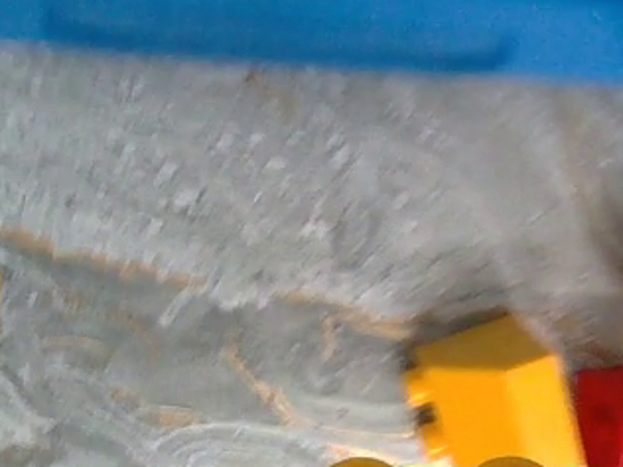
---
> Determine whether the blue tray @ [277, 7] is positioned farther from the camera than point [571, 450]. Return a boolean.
false
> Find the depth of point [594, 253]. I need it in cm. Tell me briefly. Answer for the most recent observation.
Looks like 19.7 cm.
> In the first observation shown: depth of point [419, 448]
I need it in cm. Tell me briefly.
Roughly 20.5 cm from the viewpoint.
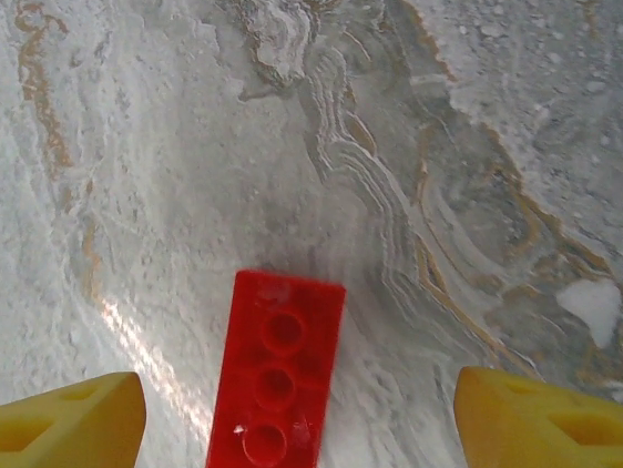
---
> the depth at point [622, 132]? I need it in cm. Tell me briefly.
I'd estimate 14.3 cm.
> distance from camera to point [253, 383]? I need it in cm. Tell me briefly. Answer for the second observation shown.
The depth is 12.4 cm.
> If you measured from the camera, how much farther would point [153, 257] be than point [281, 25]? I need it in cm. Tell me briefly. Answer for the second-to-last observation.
6.1 cm more distance.
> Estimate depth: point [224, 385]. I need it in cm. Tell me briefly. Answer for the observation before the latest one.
I'd say 19.9 cm.
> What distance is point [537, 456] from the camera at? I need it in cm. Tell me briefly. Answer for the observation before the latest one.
Roughly 17.3 cm.
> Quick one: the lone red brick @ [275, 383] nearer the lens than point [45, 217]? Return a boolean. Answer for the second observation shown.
true
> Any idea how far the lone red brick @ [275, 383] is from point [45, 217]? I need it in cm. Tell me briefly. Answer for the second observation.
Approximately 10.1 cm.
